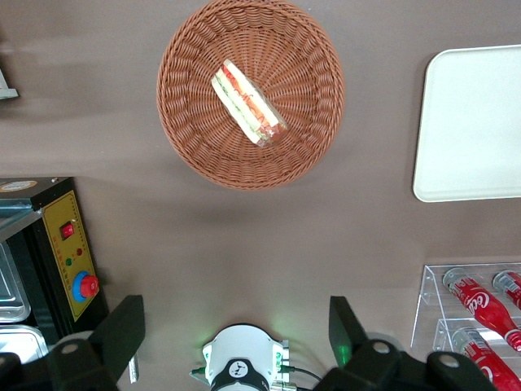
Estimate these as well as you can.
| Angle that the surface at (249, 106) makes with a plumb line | 52° |
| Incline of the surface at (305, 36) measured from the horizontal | 64° |
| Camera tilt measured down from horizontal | 69° |
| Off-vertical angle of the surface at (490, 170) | 90° |
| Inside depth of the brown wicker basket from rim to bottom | 1.8 inches |
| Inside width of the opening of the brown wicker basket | 10.8 inches |
